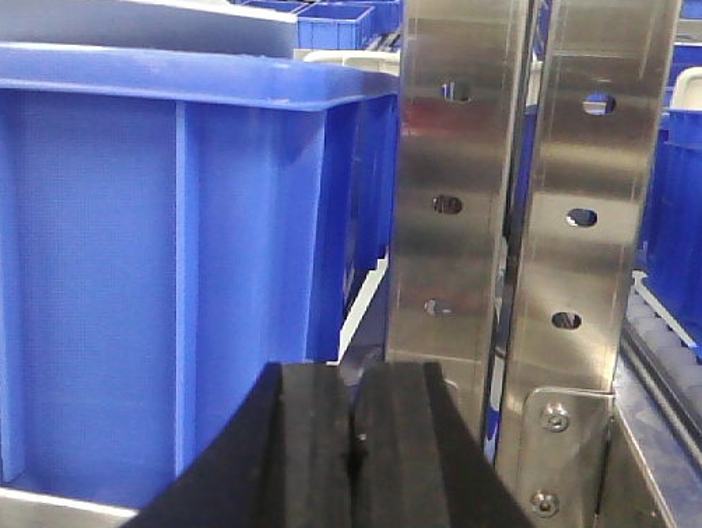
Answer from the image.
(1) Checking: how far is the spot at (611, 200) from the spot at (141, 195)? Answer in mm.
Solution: 190 millimeters
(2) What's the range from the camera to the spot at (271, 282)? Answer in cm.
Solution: 25.8 centimeters
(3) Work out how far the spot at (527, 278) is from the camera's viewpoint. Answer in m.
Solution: 0.309 meters
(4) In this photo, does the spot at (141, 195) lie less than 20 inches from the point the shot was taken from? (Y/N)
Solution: Y
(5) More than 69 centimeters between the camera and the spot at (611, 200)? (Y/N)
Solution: N
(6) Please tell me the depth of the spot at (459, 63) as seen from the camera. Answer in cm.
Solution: 27.9 centimeters
